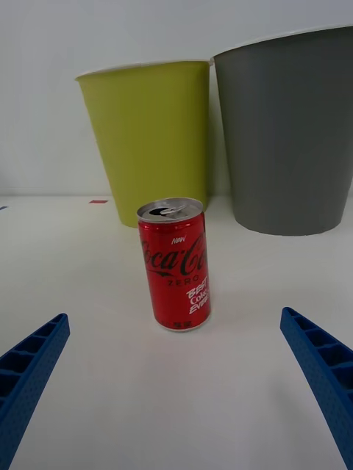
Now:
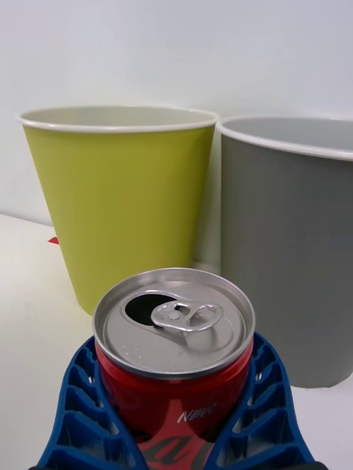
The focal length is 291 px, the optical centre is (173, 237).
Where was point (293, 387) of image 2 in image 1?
[294, 237]
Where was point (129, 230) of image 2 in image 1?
[160, 141]
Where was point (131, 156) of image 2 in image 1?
[158, 82]
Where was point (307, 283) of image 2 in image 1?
[285, 137]
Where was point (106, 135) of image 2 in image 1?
[141, 67]
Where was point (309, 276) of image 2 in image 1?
[285, 131]
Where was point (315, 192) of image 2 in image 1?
[274, 66]
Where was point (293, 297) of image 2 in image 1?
[278, 153]
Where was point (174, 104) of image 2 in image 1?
hidden
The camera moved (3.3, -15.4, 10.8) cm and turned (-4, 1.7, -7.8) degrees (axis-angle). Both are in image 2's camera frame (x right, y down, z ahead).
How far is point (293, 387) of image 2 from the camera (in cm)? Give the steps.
Match in image 1: (294, 237)
Lens distortion: small
With the camera's turn undone = (294, 237) rotated by (4, -1.7, 7.8) degrees = (284, 233)
Shift in y = 233 - 387 = -154 px
Pixels from centre = 233 - 237 = -4 px
Depth = (focal length × move down - pixels from centre × move ahead) / shift = (291 × (-15.4) - (-4) × 10.8) / (-154) = (-4481.4 - (-43.2)) / (-154) = -4438.2 / (-154) = 28.8 cm
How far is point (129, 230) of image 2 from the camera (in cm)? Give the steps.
Match in image 1: (160, 141)
Lens distortion: small
With the camera's turn undone = (160, 141) rotated by (4, -1.7, 7.8) degrees = (166, 116)
Shift in y = 116 - 230 = -114 px
Pixels from centre = 116 - 237 = -121 px
Depth = (focal length × move down - pixels from centre × move ahead) / shift = (291 × (-15.4) - (-121) × 10.8) / (-114) = (-4481.4 - (-1306.8)) / (-114) = -3174.6 / (-114) = 27.8 cm
